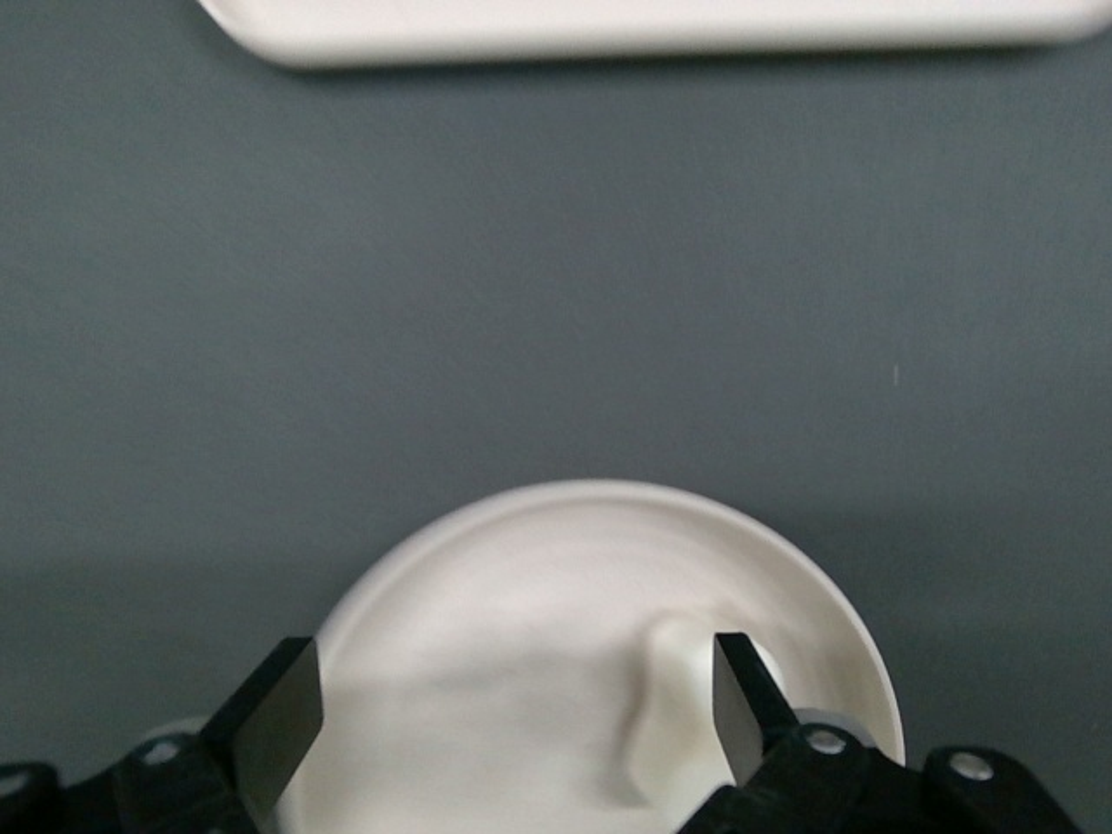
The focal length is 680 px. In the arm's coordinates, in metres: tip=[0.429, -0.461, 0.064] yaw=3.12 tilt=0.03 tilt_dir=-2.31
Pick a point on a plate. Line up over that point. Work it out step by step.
Plate: at (522, 593)
Spot straight below the gripper: (527, 596)
Offset right in the picture ≈ -0.001 m
Offset up in the picture ≈ 0.001 m
Picture right, in the arm's axes = (cos(yaw), sin(yaw)) = (cos(3.12), sin(3.12)) = (-1.000, 0.022)
Picture up, in the arm's axes = (-sin(yaw), cos(yaw)) = (-0.022, -1.000)
Move = offset right × picture right + offset up × picture up = -0.001 × (-1.000, 0.022) + 0.001 × (-0.022, -1.000) = (0.001, -0.001) m
Goal = tip + move = (0.429, -0.461) + (0.001, -0.001) = (0.430, -0.462) m
Distance to move = √(0.001² + (-0.001)²) = 0.001 m
Lined up to begin with (within 0.02 m)? 0.001 < 0.02, so yes
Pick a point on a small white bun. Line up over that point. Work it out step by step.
Small white bun: at (664, 739)
Spot straight below the gripper: (527, 596)
Offset right in the picture ≈ 0.046 m
Offset up in the picture ≈ -0.051 m
Picture right, in the arm's axes = (cos(yaw), sin(yaw)) = (cos(3.12), sin(3.12)) = (-1.000, 0.022)
Picture up, in the arm's axes = (-sin(yaw), cos(yaw)) = (-0.022, -1.000)
Move = offset right × picture right + offset up × picture up = 0.046 × (-1.000, 0.022) + (-0.051) × (-0.022, -1.000) = (-0.045, 0.052) m
Goal = tip + move = (0.429, -0.461) + (-0.045, 0.052) = (0.384, -0.409) m
Distance to move = √((-0.045)² + 0.052²) = 0.069 m
Lined up to begin with (within 0.02 m)? 0.069 ≥ 0.02, so no
